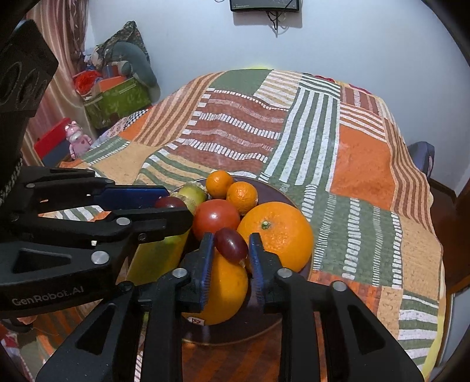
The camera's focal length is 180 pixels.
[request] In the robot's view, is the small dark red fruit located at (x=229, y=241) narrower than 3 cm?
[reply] Yes.
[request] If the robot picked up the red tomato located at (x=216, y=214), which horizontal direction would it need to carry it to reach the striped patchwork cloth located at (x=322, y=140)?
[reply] Right.
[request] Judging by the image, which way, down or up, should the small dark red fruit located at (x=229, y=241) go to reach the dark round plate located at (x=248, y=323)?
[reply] Down.
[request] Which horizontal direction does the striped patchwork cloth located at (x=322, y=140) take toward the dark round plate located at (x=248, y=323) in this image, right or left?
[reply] Left.
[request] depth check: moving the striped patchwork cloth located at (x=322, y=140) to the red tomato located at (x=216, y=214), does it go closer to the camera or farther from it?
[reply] Closer.
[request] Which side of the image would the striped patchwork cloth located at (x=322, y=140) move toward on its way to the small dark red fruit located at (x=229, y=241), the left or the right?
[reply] Left.
